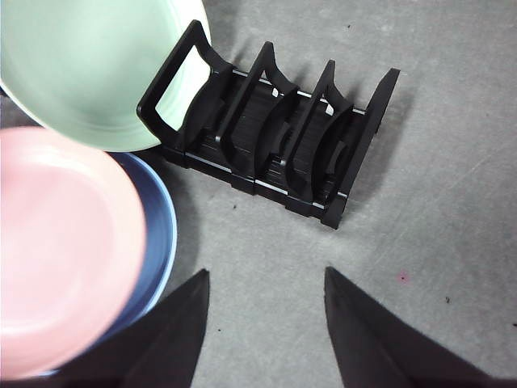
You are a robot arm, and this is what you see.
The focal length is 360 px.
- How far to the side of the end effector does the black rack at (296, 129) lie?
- right 2.4 centimeters
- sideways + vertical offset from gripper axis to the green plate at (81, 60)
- left 15.7 centimeters, then up 6.5 centimeters
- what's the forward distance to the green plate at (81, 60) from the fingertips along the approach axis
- 22.9 centimeters
